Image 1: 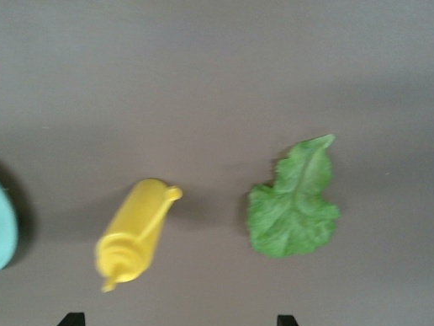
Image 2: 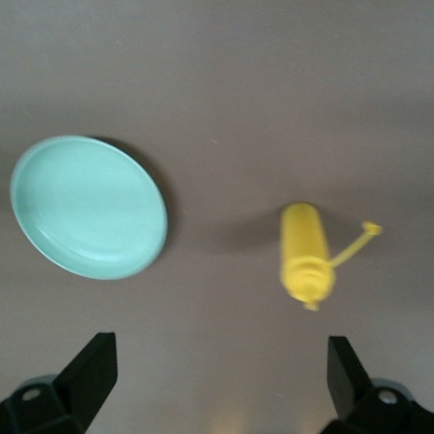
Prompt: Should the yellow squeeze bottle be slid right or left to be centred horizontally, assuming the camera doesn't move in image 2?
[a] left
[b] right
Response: a

